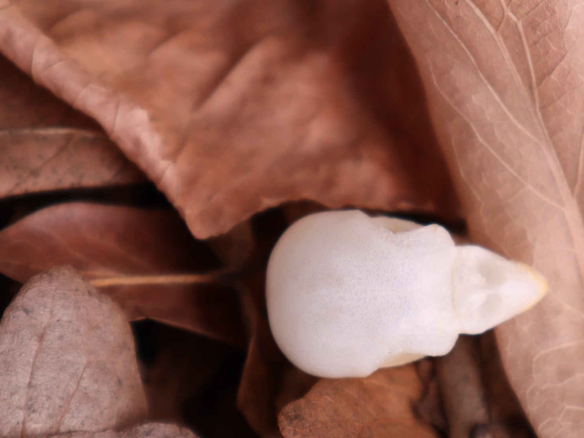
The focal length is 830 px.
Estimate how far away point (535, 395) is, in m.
0.082
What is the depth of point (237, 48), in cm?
8.9
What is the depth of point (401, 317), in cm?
7.8
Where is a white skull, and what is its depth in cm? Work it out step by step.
Position in the image: (384, 293)
Edges: (268, 295), (545, 285)
Apparent span = sqrt((545 - 268)^2 + (295 - 285)^2) = 277 px
Physical span ≈ 2.6 cm
Depth = focal length * physical span / apparent span = 830 * 2.6 / 277 = 7.8 cm
